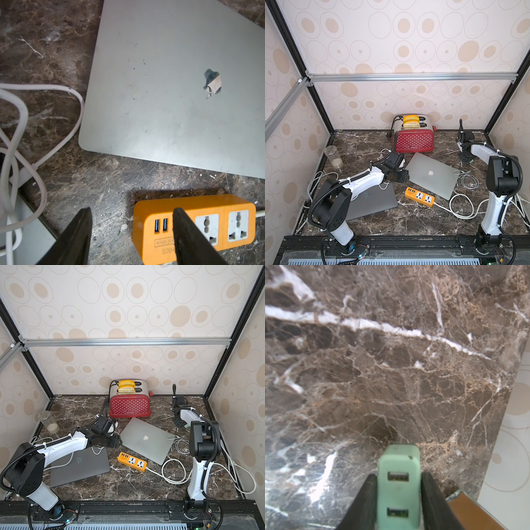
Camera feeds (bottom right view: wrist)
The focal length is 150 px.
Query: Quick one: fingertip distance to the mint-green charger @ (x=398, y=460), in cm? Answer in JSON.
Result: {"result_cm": 1.9}
